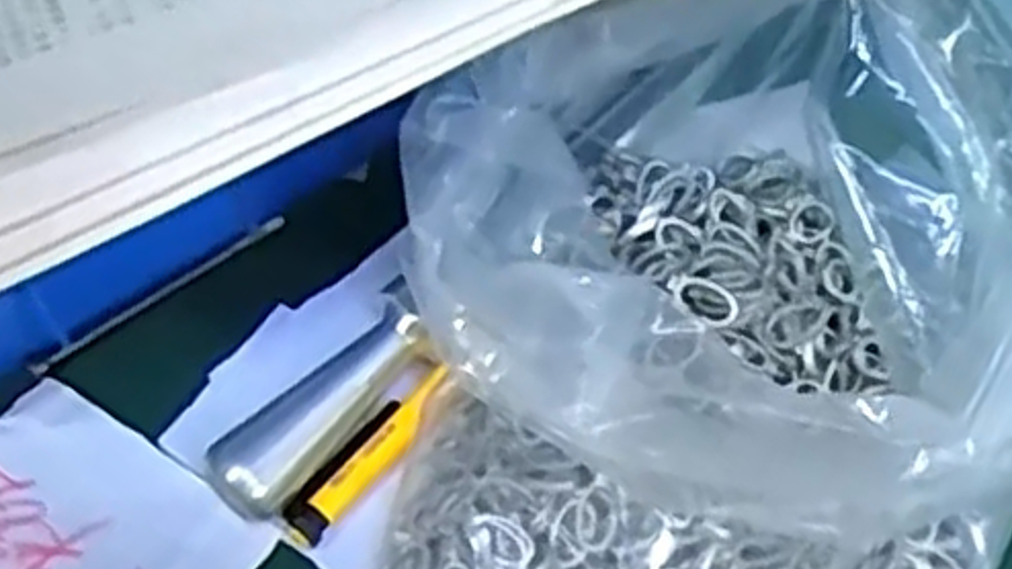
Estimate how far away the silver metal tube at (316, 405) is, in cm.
31.3
